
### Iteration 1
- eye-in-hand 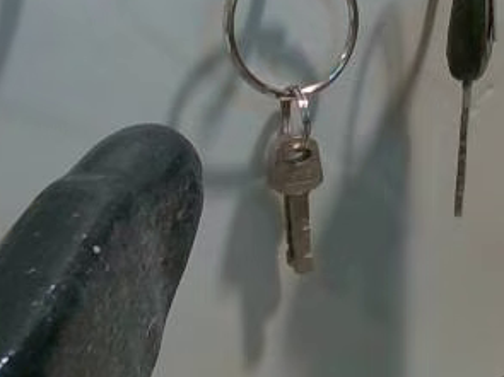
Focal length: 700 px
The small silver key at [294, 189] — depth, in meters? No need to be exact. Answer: 0.20 m
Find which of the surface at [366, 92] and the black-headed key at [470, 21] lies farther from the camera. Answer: the surface at [366, 92]
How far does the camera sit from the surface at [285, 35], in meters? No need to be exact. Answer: 0.20 m
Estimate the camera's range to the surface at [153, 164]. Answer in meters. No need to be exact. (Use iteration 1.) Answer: 0.09 m

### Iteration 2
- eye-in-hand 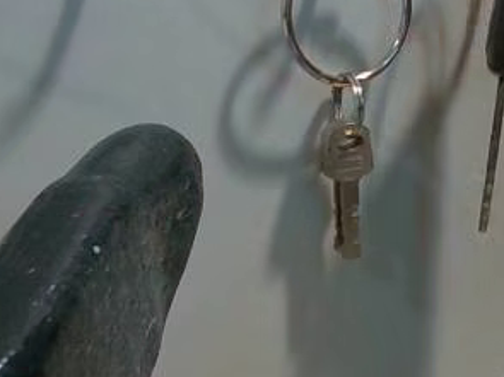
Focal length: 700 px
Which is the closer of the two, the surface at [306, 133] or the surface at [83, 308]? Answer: the surface at [83, 308]
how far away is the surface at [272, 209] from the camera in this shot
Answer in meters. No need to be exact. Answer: 0.21 m
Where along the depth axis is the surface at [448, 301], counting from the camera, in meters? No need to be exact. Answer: 0.25 m
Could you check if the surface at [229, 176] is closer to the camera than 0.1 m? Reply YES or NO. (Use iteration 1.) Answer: NO
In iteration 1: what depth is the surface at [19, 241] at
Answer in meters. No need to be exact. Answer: 0.07 m
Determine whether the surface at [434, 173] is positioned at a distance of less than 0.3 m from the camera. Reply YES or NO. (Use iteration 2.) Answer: YES
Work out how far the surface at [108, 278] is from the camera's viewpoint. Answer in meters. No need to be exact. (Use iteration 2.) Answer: 0.07 m
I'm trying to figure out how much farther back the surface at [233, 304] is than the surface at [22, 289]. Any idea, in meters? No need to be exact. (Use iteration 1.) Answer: 0.15 m
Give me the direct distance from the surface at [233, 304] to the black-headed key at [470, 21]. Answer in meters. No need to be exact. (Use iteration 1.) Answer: 0.11 m
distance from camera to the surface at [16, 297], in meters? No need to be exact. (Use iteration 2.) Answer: 0.07 m
